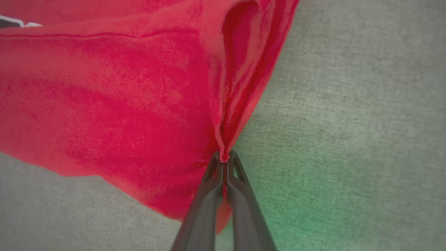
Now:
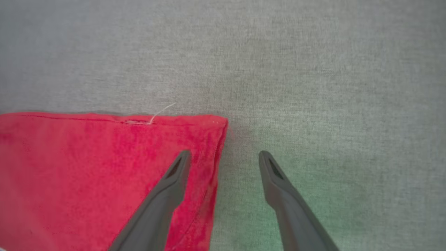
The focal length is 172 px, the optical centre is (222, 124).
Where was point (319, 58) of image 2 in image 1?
out of view
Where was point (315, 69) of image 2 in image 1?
out of view
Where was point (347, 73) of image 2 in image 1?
out of view
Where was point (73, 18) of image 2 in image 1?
out of view
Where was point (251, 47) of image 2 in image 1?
out of view
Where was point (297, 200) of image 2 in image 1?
on the gripper
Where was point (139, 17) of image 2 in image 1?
out of view
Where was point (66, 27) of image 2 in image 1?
out of view
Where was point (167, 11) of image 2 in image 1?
out of view
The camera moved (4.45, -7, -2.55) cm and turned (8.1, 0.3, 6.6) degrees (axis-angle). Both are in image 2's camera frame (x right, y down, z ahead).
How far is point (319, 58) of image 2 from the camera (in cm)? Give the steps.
In image 1: out of view, so can't triangulate
Estimated depth ≈ 13.2 cm
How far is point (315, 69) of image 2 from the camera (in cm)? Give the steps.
In image 1: out of view, so can't triangulate
Estimated depth ≈ 13.1 cm
